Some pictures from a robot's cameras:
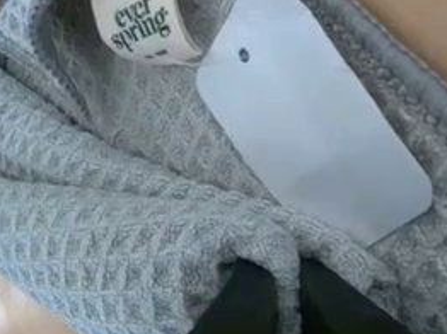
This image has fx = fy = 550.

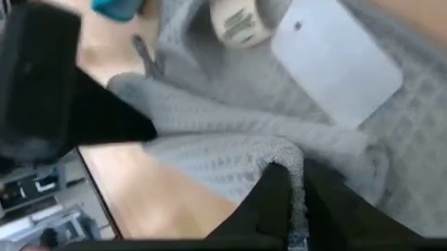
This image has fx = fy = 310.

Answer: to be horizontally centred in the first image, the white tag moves left.
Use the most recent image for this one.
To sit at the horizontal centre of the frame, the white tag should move left.
